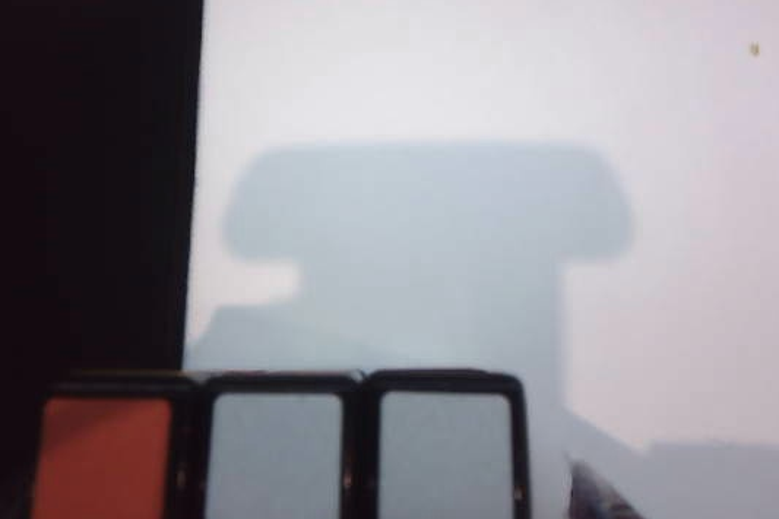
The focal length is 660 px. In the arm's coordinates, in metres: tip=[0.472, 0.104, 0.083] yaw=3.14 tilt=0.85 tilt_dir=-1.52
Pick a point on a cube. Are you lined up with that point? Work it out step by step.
Cube: pixel (282, 459)
Going straight down, the gripper lands at: (308, 461)
Offset right in the picture: about -0.001 m
Offset up in the picture: about 0.002 m
Picture right, in the arm's axes = (cos(yaw), sin(yaw)) = (cos(3.14), sin(3.14)) = (-1.000, 0.002)
Picture up, in the arm's axes = (-sin(yaw), cos(yaw)) = (-0.002, -1.000)
Move = offset right * picture right + offset up * picture up = -0.001 * (-1.000, 0.002) + 0.002 * (-0.002, -1.000) = (0.001, -0.002) m
Target = tip + move = (0.472, 0.104) + (0.001, -0.002) = (0.473, 0.102) m
Distance to move = sqrt(0.001^2 + (-0.002)^2) = 0.002 m
Lined up (within 0.02 m)? 0.002 < 0.02, so yes
